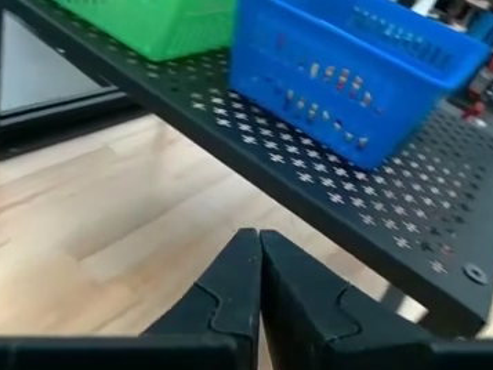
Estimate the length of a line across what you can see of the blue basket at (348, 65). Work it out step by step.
Actual size: about 9.9 cm
Edges: (236, 19), (431, 108)
Apparent size = sqrt((431 - 236)^2 + (108 - 19)^2) = 214 px
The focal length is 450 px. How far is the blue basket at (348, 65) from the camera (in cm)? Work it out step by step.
Distance from the camera = focal length * actual size / apparent size = 450 * 9.9 / 214 = 20.8 cm
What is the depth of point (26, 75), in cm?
205.2
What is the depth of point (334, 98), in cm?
20.8
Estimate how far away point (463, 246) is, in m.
0.195
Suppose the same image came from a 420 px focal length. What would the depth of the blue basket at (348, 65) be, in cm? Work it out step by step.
Distance from the camera = focal length * actual size / apparent size = 420 * 9.9 / 214 = 19.4 cm
